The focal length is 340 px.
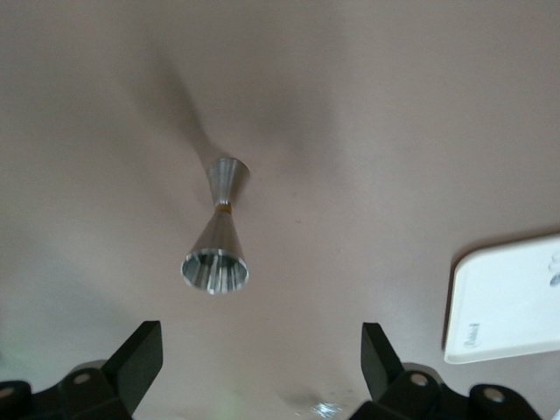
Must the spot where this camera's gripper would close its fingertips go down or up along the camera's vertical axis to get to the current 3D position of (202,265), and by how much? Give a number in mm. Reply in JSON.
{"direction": "up", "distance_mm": 24}

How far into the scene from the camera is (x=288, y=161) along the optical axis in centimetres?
31.8

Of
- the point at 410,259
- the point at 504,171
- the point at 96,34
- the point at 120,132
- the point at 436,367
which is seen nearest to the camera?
the point at 96,34

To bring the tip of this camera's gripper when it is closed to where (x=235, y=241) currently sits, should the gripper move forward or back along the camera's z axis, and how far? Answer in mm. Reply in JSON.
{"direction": "forward", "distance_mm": 84}

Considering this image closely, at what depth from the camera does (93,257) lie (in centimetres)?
39.7

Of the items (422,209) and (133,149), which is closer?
(133,149)

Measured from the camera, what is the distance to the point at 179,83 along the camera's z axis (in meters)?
0.266

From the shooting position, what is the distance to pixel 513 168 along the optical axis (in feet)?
1.089

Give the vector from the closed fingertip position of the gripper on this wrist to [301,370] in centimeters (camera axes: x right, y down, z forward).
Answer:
(4.5, 22.5, 45.5)

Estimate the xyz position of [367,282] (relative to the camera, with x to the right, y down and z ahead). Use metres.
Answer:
(0.111, 0.090, 0.447)

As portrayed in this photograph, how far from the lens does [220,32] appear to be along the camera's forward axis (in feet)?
0.795

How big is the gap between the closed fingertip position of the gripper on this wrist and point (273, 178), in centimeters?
19.2

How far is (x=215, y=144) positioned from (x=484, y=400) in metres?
0.266

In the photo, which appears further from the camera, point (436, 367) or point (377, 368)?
point (436, 367)

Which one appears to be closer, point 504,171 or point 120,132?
point 120,132

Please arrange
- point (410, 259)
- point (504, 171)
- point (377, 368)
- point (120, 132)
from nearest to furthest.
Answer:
point (377, 368) < point (120, 132) < point (504, 171) < point (410, 259)

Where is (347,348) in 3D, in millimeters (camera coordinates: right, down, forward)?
(110, 228, 571)

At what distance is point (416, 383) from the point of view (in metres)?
0.101

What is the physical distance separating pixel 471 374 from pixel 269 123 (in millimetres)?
659

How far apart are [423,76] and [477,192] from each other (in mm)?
149

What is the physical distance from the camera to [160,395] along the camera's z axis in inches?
26.63

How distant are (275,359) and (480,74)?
20.16 inches

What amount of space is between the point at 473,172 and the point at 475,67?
108 millimetres

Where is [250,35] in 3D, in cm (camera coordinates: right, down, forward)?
(-2.3, -12.9, 24.4)

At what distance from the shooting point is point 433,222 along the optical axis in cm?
37.8

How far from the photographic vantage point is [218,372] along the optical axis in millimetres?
613

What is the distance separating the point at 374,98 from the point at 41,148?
11.59 inches
